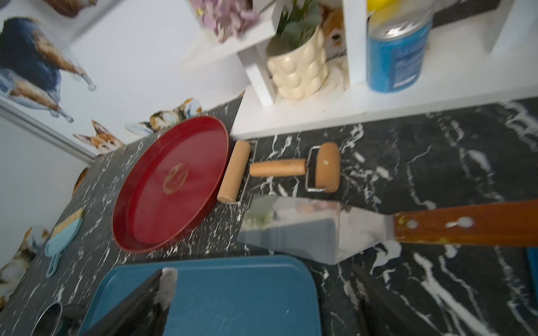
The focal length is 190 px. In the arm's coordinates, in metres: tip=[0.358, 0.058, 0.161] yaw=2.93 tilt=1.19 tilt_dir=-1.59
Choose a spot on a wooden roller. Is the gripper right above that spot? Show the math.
Wooden roller: at (232, 179)
Where the gripper would land: (318, 307)
Offset right in the picture ≈ -0.108 m
Offset up in the picture ≈ 0.167 m
Picture right, in the arm's axes = (cos(yaw), sin(yaw)) = (cos(2.93), sin(2.93)) = (-0.978, 0.210)
Picture up, in the arm's axes = (-sin(yaw), cos(yaw)) = (-0.210, -0.978)
Move = offset right · picture right + offset up · picture up = -0.108 · (-0.978, 0.210) + 0.167 · (-0.210, -0.978) = (0.071, -0.186) m
Goal = tip + move = (0.358, 0.058) + (0.071, -0.186) = (0.429, -0.128) m
Length of the move = √(0.071² + (-0.186)²) = 0.199 m
Lined up (within 0.02 m)? 0.199 ≥ 0.02, so no
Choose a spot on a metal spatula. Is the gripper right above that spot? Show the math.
Metal spatula: at (318, 230)
Where the gripper would land: (318, 307)
Offset right in the picture ≈ 0.013 m
Offset up in the picture ≈ 0.074 m
Picture right, in the arm's axes = (cos(yaw), sin(yaw)) = (cos(2.93), sin(2.93)) = (-0.978, 0.210)
Picture up, in the arm's axes = (-sin(yaw), cos(yaw)) = (-0.210, -0.978)
Move = offset right · picture right + offset up · picture up = 0.013 · (-0.978, 0.210) + 0.074 · (-0.210, -0.978) = (-0.028, -0.070) m
Goal = tip + move = (0.358, 0.058) + (-0.028, -0.070) = (0.330, -0.012) m
Length of the move = √((-0.028)² + (-0.070)²) = 0.075 m
Lined up (within 0.02 m)? 0.075 ≥ 0.02, so no
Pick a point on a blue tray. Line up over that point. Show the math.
Blue tray: at (249, 295)
Where the gripper would land: (318, 307)
Offset right in the picture ≈ -0.081 m
Offset up in the picture ≈ 0.013 m
Picture right, in the arm's axes = (cos(yaw), sin(yaw)) = (cos(2.93), sin(2.93)) = (-0.978, 0.210)
Picture up, in the arm's axes = (-sin(yaw), cos(yaw)) = (-0.210, -0.978)
Move = offset right · picture right + offset up · picture up = -0.081 · (-0.978, 0.210) + 0.013 · (-0.210, -0.978) = (0.076, -0.030) m
Goal = tip + move = (0.358, 0.058) + (0.076, -0.030) = (0.434, 0.028) m
Length of the move = √(0.076² + (-0.030)²) = 0.082 m
Lined up before moving (within 0.02 m)? 0.082 ≥ 0.02, so no
